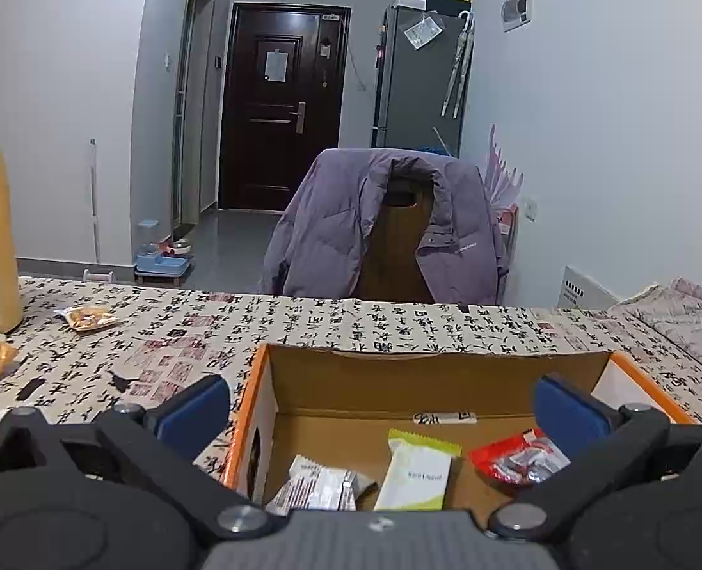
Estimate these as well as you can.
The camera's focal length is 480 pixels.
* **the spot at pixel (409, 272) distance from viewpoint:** 123.7 cm
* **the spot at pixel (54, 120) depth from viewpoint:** 229.8 cm
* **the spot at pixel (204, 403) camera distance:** 12.0 cm
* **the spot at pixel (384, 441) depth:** 38.5 cm
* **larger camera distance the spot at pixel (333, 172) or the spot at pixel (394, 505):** the spot at pixel (333, 172)
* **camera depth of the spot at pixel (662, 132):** 104.1 cm
